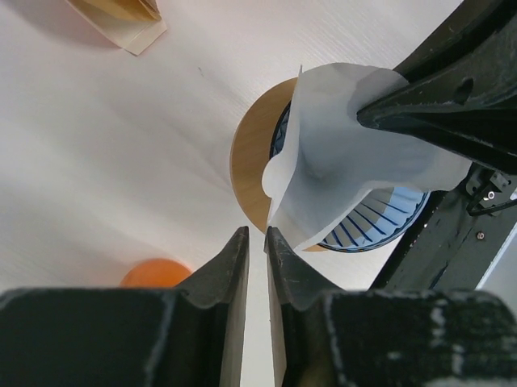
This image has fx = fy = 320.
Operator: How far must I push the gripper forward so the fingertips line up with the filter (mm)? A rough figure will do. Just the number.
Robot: 27
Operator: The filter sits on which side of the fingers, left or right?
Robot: right
